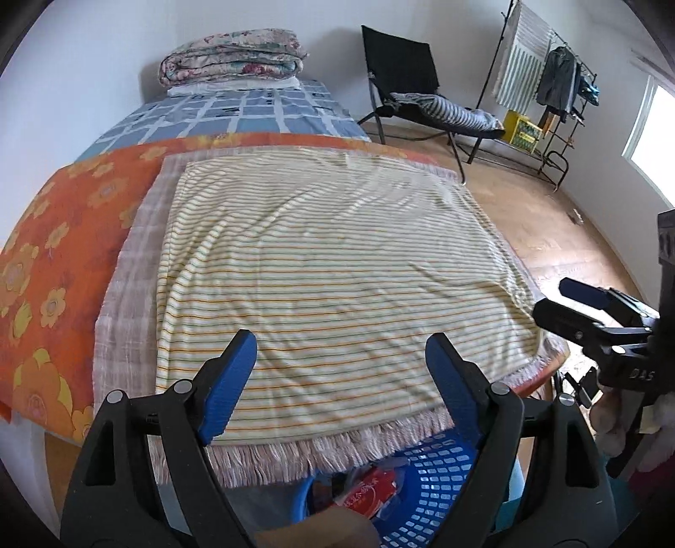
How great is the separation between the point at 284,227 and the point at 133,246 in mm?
211

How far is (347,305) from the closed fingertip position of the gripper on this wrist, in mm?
142

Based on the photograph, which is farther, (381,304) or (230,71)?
(230,71)

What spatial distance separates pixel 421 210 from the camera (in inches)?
16.95

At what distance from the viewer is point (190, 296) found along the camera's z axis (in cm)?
23.7

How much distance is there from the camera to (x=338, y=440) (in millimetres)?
185

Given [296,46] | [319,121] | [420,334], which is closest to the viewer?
[420,334]

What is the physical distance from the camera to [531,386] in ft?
0.853

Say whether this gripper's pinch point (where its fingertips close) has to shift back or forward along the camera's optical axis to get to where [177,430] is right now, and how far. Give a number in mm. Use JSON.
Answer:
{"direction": "back", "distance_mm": 79}

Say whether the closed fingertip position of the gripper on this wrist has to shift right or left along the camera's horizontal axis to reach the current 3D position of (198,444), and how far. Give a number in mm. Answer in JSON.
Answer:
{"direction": "left", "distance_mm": 37}

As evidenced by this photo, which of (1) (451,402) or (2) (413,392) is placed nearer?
(1) (451,402)

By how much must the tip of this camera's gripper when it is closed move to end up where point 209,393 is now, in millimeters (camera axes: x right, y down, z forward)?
(-41, 7, -61)

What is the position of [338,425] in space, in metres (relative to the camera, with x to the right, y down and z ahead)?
(0.000, 0.135, 0.192)

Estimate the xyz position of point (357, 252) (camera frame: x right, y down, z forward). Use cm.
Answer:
(2.3, -1.7, 32.7)

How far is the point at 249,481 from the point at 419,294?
27.0 cm

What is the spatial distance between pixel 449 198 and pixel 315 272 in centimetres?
35.5

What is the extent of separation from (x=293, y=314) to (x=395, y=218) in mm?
229

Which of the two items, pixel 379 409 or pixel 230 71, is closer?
pixel 379 409

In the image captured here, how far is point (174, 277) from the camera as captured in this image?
245 millimetres

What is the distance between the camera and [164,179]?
1.181 ft

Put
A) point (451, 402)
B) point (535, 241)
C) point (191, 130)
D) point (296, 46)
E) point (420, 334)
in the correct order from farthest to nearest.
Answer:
point (535, 241)
point (296, 46)
point (191, 130)
point (420, 334)
point (451, 402)

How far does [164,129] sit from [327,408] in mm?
858

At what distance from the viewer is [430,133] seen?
5.870ft

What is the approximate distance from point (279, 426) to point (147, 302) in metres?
0.184

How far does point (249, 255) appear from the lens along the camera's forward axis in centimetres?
28.8

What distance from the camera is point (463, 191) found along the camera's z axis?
54.0 cm

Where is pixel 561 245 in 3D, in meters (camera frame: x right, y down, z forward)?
(1.410, -0.130, 1.194)
